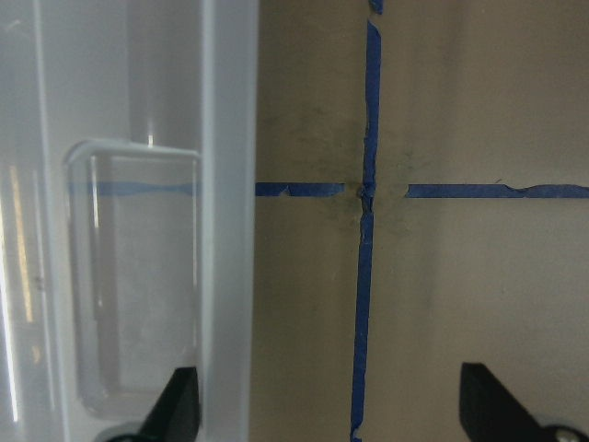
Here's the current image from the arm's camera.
Camera distance of the spot at (x=556, y=112) in cm? 30.3
camera distance: the spot at (x=22, y=110) less than the spot at (x=447, y=383)? yes
Compute the depth of the spot at (x=176, y=287) in camera coordinates. Use cm. 31.3
